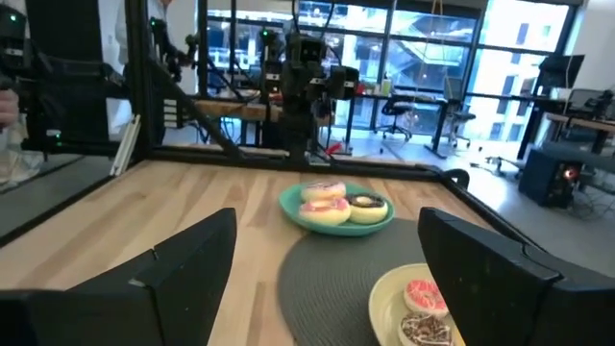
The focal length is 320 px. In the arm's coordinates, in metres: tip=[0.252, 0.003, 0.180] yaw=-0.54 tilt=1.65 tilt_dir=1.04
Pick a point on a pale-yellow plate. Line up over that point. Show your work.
Pale-yellow plate: pixel (389, 310)
Spot straight below the gripper: below the picture
Offset right in the picture ≈ 0.089 m
Offset up in the picture ≈ 0.178 m
Picture right, in the arm's axes = (cos(yaw), sin(yaw)) = (cos(-0.54), sin(-0.54)) = (0.858, -0.514)
Picture up, in the arm's axes = (-sin(yaw), cos(yaw)) = (0.514, 0.858)
Move = offset right × picture right + offset up × picture up = 0.089 × (0.858, -0.514) + 0.178 × (0.514, 0.858) = (0.168, 0.107) m
Goal = tip + move = (0.252, 0.003) + (0.168, 0.107) = (0.420, 0.110) m
Distance to move = √(0.168² + 0.107²) = 0.199 m
Lined up before the move (within 0.02 m)? 0.199 ≥ 0.02, so no
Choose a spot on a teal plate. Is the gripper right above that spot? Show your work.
Teal plate: pixel (347, 230)
Spot straight below the gripper: below the picture
Offset right in the picture ≈ 0.059 m
Offset up in the picture ≈ 0.316 m
Picture right, in the arm's axes = (cos(yaw), sin(yaw)) = (cos(-0.54), sin(-0.54)) = (0.858, -0.514)
Picture up, in the arm's axes = (-sin(yaw), cos(yaw)) = (0.514, 0.858)
Move = offset right × picture right + offset up × picture up = 0.059 × (0.858, -0.514) + 0.316 × (0.514, 0.858) = (0.213, 0.241) m
Goal = tip + move = (0.252, 0.003) + (0.213, 0.241) = (0.465, 0.244) m
Distance to move = √(0.213² + 0.241²) = 0.322 m
Lined up (within 0.02 m)? 0.322 ≥ 0.02, so no
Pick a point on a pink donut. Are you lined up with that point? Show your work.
Pink donut: pixel (321, 190)
Spot straight below the gripper: below the picture
Offset right in the picture ≈ 0.024 m
Offset up in the picture ≈ 0.419 m
Picture right, in the arm's axes = (cos(yaw), sin(yaw)) = (cos(-0.54), sin(-0.54)) = (0.858, -0.514)
Picture up, in the arm's axes = (-sin(yaw), cos(yaw)) = (0.514, 0.858)
Move = offset right × picture right + offset up × picture up = 0.024 × (0.858, -0.514) + 0.419 × (0.514, 0.858) = (0.236, 0.347) m
Goal = tip + move = (0.252, 0.003) + (0.236, 0.347) = (0.488, 0.350) m
Distance to move = √(0.236² + 0.347²) = 0.420 m
Lined up (within 0.02 m)? 0.420 ≥ 0.02, so no
